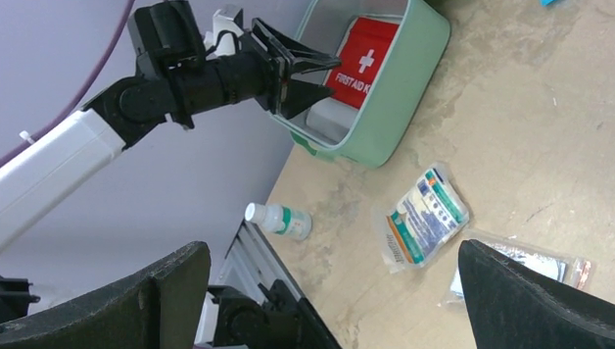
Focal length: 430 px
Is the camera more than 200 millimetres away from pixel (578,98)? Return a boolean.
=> True
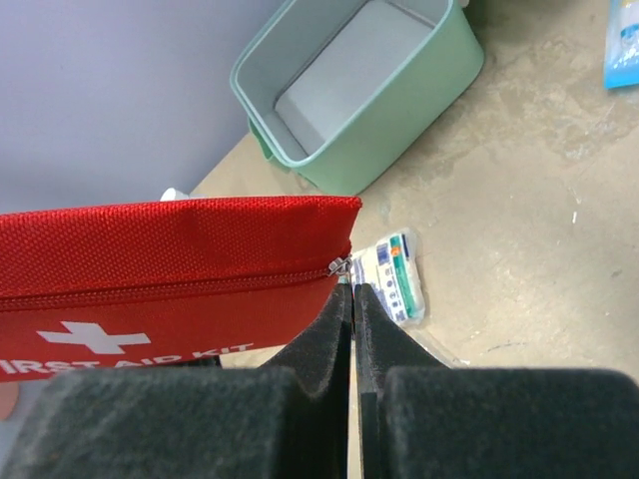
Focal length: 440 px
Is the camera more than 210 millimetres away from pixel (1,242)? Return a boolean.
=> False
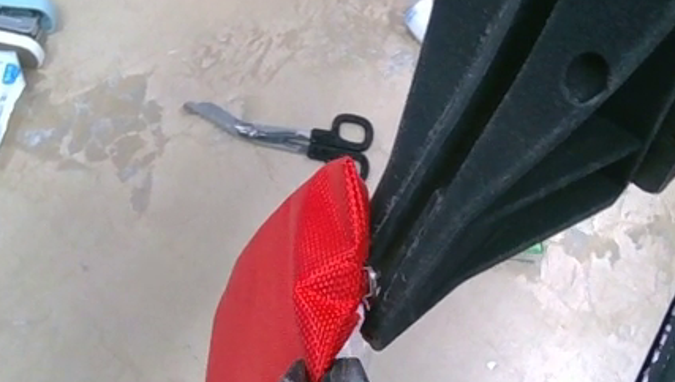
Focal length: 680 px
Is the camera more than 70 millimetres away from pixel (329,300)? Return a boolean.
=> True
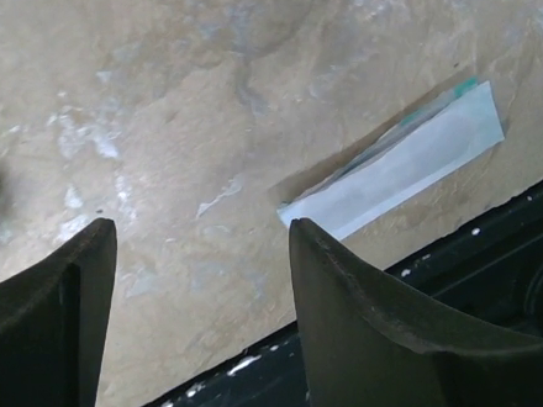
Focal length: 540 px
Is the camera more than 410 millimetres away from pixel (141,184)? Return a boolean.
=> False
